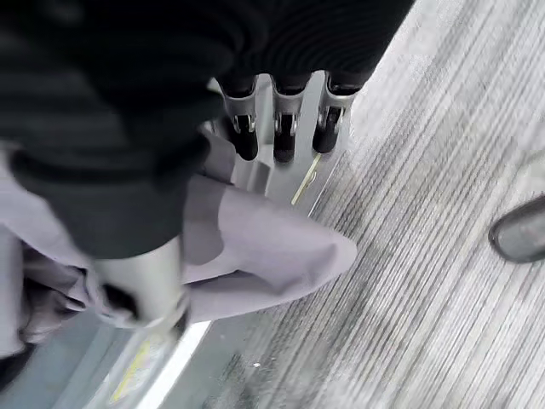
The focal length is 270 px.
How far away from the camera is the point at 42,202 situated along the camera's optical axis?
94 mm

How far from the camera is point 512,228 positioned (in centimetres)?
31.1

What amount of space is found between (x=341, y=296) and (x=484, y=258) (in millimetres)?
170

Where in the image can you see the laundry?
[255,248]

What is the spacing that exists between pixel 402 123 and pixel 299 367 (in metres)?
0.357

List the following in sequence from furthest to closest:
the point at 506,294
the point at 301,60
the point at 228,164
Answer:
the point at 506,294, the point at 228,164, the point at 301,60

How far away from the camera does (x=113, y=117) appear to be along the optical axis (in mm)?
47

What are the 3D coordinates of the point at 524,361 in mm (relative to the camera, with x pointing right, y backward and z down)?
(292, -287, 160)

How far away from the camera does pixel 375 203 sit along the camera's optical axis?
36.1 cm

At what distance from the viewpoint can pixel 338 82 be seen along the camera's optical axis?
0.105 metres

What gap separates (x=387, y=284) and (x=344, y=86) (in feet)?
0.981

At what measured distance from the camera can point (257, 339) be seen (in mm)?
375

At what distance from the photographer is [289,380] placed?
1.161ft

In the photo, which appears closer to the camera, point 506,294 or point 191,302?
point 191,302

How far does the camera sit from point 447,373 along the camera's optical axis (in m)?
0.307

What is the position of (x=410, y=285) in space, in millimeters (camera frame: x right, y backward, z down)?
(187, -332, 86)

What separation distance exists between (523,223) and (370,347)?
229 mm

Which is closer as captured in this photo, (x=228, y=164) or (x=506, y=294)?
(x=228, y=164)
